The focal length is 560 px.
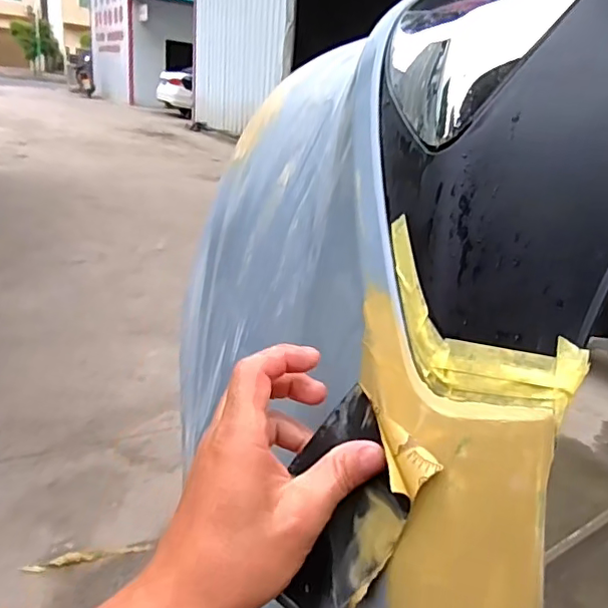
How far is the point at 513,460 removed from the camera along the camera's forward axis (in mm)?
266

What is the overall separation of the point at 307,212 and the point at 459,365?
20.3 cm

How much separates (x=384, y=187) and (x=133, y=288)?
2.293 metres

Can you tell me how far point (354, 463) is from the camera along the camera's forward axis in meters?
0.283

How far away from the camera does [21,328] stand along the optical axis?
1.969 metres

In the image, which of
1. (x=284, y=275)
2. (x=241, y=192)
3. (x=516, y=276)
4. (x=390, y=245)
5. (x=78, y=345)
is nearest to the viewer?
(x=516, y=276)

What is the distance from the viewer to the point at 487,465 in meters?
0.268

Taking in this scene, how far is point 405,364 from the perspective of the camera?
0.954ft

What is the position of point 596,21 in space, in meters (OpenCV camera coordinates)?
(0.163, -0.158, 0.303)

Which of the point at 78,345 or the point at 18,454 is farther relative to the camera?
the point at 78,345

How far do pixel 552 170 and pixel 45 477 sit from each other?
1.417m

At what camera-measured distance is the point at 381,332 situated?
0.305 metres

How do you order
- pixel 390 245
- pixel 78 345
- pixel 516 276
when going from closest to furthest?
pixel 516 276
pixel 390 245
pixel 78 345

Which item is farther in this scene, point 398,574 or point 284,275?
point 284,275

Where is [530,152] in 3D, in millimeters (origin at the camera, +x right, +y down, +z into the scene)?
(117, -79, 284)

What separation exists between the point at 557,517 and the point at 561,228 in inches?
59.72

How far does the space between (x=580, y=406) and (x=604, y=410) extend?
4.44 inches

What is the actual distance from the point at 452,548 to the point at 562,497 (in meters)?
1.522

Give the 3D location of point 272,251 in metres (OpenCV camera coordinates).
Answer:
(-0.025, -0.044, 0.467)

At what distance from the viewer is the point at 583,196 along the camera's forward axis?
279 millimetres

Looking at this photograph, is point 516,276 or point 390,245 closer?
point 516,276

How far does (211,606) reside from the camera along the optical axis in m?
0.246

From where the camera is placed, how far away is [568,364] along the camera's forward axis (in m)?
0.273
